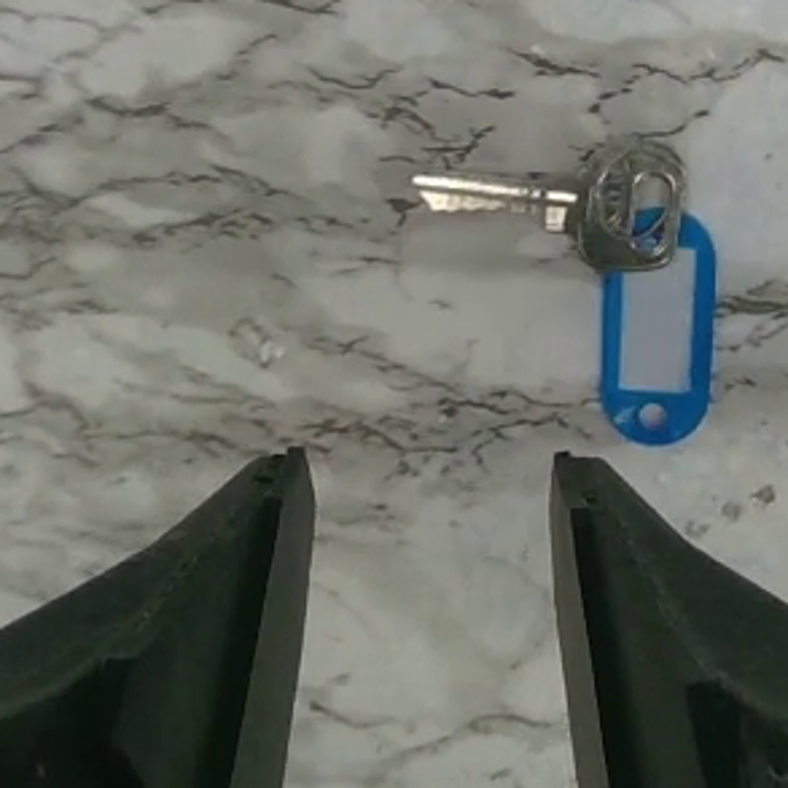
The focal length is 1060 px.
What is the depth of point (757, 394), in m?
0.22
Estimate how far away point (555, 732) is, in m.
0.24
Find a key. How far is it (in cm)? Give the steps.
Location: (617, 208)
Edge pixels: (426, 205), (681, 205)
Span in the image = 681 - 426 = 255 px
True span ≈ 5.1 cm
Depth = focal length * true span / span in the image = 1060 * 5.1 / 255 = 21.2 cm
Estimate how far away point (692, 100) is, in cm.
20.4
